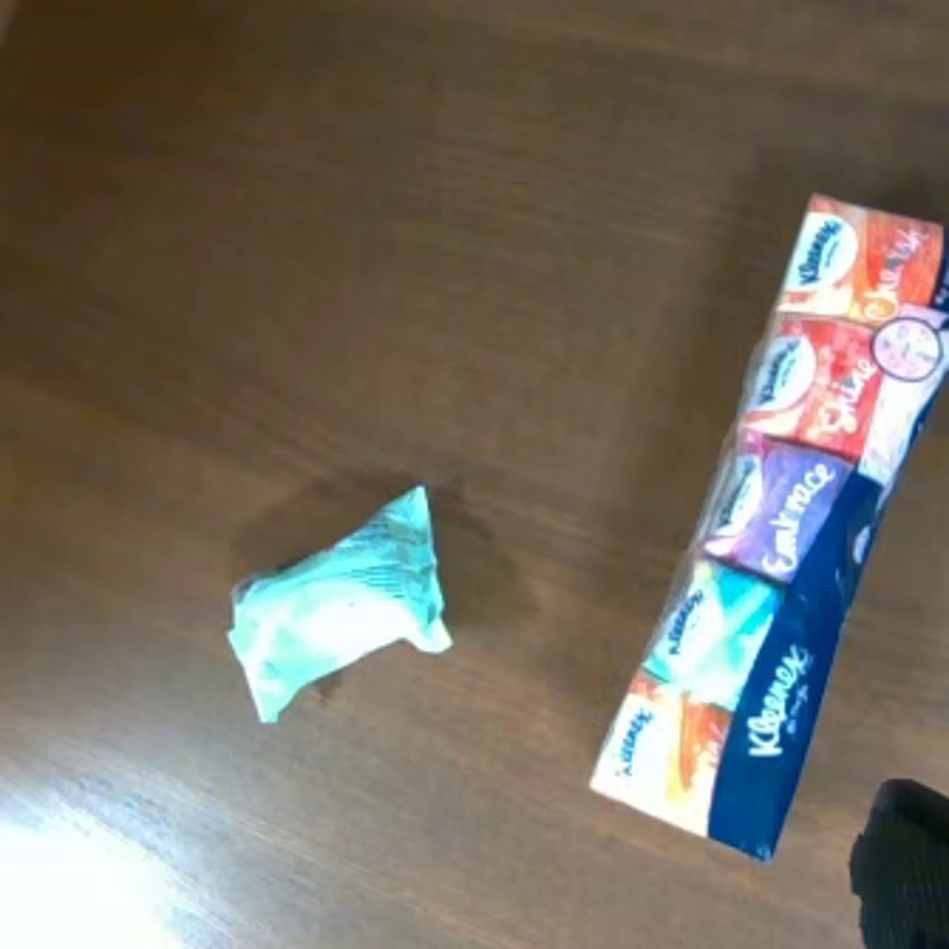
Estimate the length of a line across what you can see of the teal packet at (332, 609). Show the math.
Physical size ≈ 10.6 cm
Edges: (235, 651), (433, 567)
Apparent size = sqrt((433 - 235)^2 + (651 - 567)^2) = 215 px
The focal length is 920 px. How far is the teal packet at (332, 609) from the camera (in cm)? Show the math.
Distance = focal length * physical size / apparent size = 920 * 10.6 / 215 = 45.4 cm
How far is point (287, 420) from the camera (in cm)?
50.3
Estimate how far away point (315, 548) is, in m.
0.485
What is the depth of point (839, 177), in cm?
43.8
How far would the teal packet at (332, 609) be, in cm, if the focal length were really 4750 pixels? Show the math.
Distance = focal length * physical size / apparent size = 4750 * 10.6 / 215 = 234.2 cm
